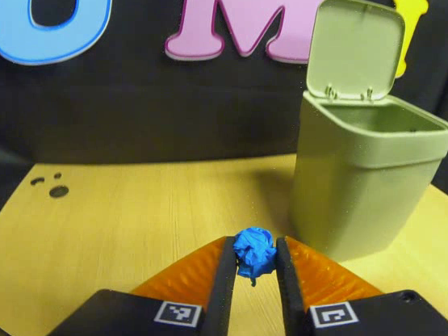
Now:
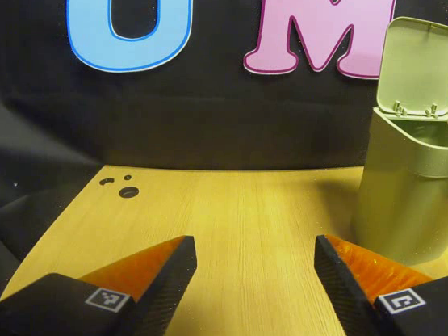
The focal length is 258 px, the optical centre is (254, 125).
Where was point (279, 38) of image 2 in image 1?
[203, 21]
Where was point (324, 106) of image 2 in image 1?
[253, 92]
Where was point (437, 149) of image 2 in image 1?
[373, 136]
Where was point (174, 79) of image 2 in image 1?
[97, 69]
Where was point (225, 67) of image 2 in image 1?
[148, 54]
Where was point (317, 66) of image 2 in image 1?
[244, 50]
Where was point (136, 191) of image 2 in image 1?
[66, 189]
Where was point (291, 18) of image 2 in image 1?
out of view
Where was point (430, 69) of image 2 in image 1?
[365, 51]
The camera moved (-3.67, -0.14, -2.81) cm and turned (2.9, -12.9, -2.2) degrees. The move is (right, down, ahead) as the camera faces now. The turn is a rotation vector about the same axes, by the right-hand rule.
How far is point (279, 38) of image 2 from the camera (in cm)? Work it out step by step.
In image 1: (203, 21)
Lens distortion: too large to triangulate
Estimated depth ≈ 49.8 cm
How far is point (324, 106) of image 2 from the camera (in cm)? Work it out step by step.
In image 1: (253, 92)
Lens distortion: too large to triangulate
Estimated depth ≈ 58.9 cm
